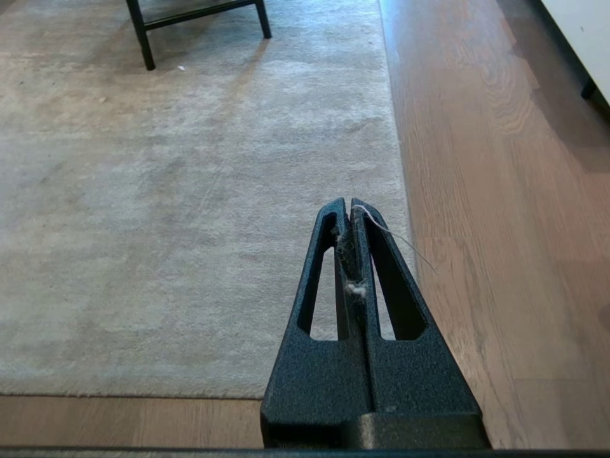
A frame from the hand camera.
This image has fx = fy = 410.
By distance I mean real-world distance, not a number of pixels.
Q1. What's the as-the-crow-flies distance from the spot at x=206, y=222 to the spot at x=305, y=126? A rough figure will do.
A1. ~39 cm.

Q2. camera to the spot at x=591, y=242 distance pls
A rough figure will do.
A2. ~84 cm.

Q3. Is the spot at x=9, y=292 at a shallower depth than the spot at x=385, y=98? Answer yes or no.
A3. Yes.

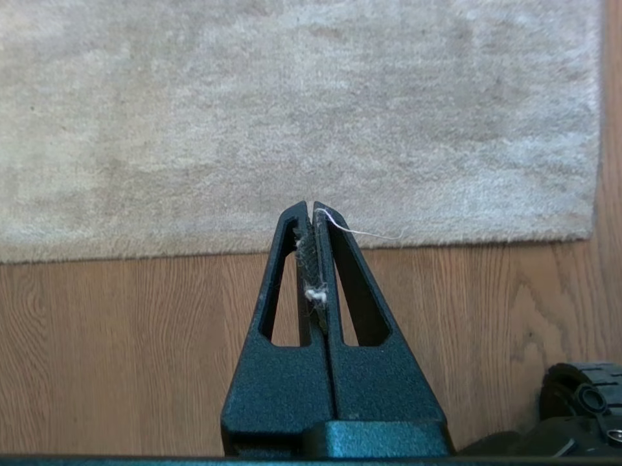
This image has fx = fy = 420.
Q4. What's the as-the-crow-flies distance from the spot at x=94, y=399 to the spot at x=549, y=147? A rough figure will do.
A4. ~71 cm.

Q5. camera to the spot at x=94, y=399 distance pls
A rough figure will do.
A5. ~56 cm.

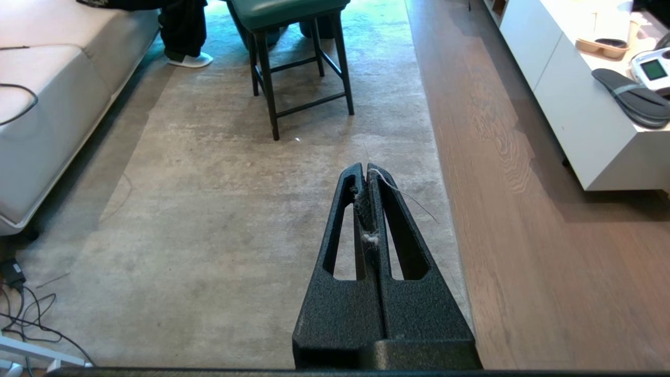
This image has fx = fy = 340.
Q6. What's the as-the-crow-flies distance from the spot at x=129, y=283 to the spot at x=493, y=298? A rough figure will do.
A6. ~129 cm.

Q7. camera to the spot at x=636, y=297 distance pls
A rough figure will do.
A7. ~111 cm.

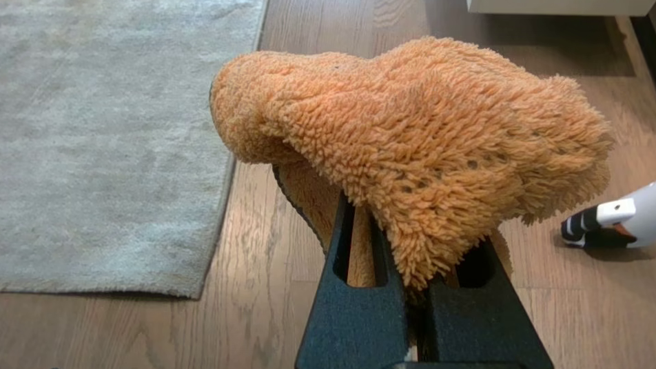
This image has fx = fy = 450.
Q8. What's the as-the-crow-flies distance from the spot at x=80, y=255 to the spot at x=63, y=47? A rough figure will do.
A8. ~55 cm.

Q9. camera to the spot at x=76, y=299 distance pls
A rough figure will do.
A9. ~80 cm.

